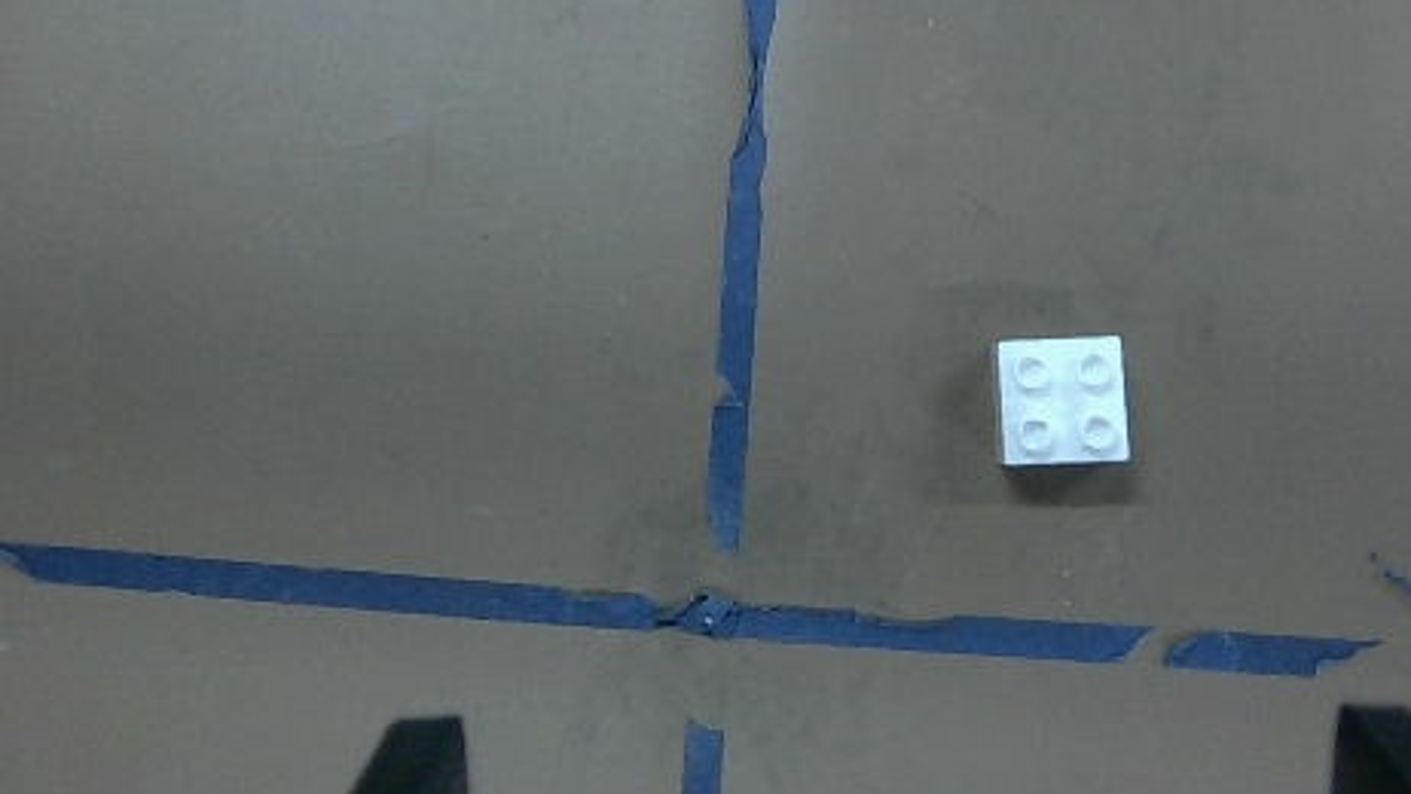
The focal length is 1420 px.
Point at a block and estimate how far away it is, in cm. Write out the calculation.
Pixel: (1064, 395)
Opposite edges: (997, 404), (1125, 398)
Size in the image = sqrt((1125 - 997)**2 + (404 - 398)**2) = 128 px
Physical size ~ 3.3 cm
Distance = focal length * physical size / size in the image = 1420 * 3.3 / 128 = 36.6 cm
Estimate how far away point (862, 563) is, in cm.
37.9
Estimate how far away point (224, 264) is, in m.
0.402
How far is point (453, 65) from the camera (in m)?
0.406
